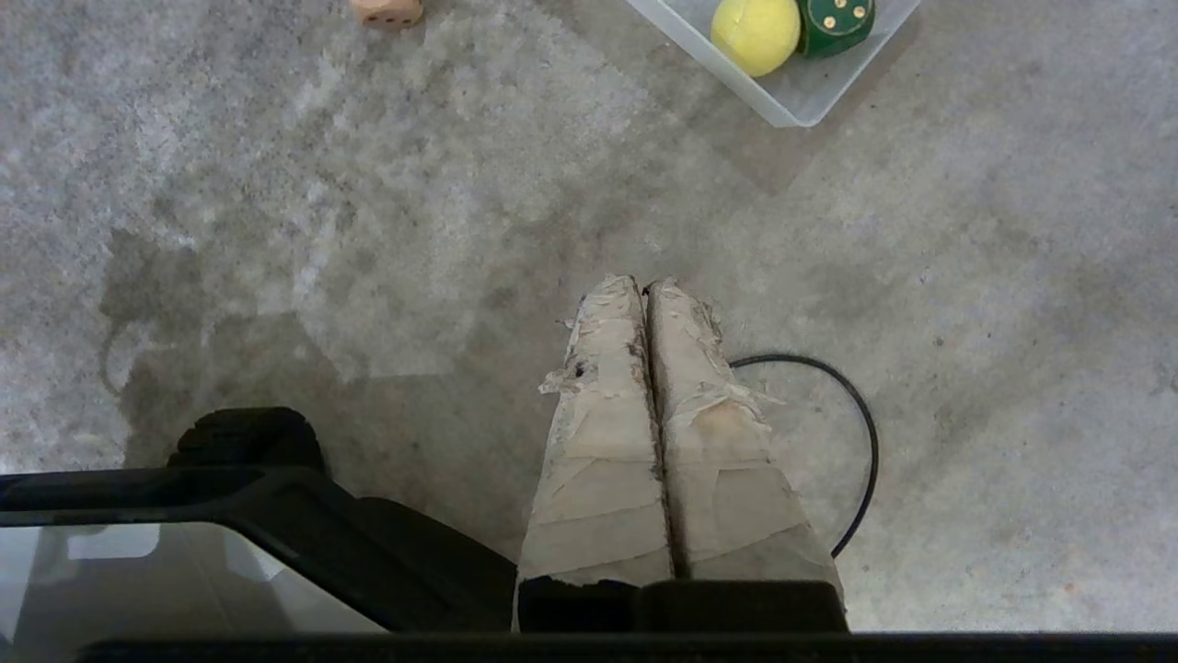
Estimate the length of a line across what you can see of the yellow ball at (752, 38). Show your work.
Real span ≈ 6.2 cm
Edge pixels: (711, 38), (798, 38)
Span in pixels = 798 − 711 = 87 px
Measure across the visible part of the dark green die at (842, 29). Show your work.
Real span ≈ 4.9 cm
Edge pixels: (802, 29), (871, 29)
Span in pixels = 871 − 802 = 69 px
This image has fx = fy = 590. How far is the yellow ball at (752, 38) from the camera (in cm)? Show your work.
Depth = focal length × real span ÷ span in pixels = 590 × 6.2 ÷ 87 = 42.0 cm
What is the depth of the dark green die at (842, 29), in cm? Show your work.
Depth = focal length × real span ÷ span in pixels = 590 × 4.9 ÷ 69 = 41.9 cm
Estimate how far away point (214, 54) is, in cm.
50.9
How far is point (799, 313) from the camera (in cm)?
50.8
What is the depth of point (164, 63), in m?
0.513
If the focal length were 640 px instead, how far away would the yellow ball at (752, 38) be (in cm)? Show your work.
Depth = focal length × real span ÷ span in pixels = 640 × 6.2 ÷ 87 = 45.6 cm
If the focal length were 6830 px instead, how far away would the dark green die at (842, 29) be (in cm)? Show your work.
Depth = focal length × real span ÷ span in pixels = 6830 × 4.9 ÷ 69 = 485.0 cm
